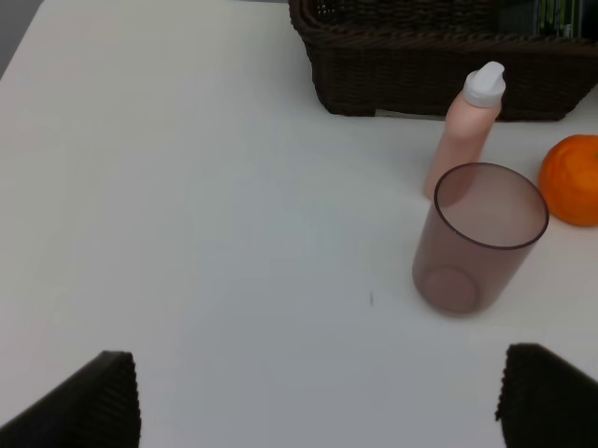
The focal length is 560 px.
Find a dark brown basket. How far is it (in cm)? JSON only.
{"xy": [404, 56], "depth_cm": 45.6}
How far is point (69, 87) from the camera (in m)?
0.528
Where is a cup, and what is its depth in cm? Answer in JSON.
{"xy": [487, 219], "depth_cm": 37.9}
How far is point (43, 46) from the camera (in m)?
0.559
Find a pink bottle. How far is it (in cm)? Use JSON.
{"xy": [472, 114], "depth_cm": 40.3}
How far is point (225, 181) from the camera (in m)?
0.474
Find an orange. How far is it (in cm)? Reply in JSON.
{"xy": [567, 182], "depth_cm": 43.5}
